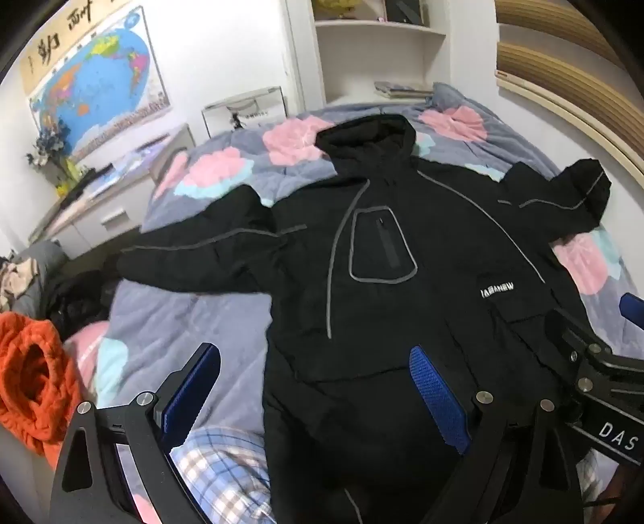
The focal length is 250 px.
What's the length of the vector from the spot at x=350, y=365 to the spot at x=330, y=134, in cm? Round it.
The distance is about 55 cm.
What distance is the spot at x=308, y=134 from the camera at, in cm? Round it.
Around 69 cm.
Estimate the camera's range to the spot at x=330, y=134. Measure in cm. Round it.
57 cm from the camera.
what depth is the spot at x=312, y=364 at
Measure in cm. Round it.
Roughly 28 cm.
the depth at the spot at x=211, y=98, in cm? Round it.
79 cm.
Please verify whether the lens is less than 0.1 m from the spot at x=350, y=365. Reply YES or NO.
NO
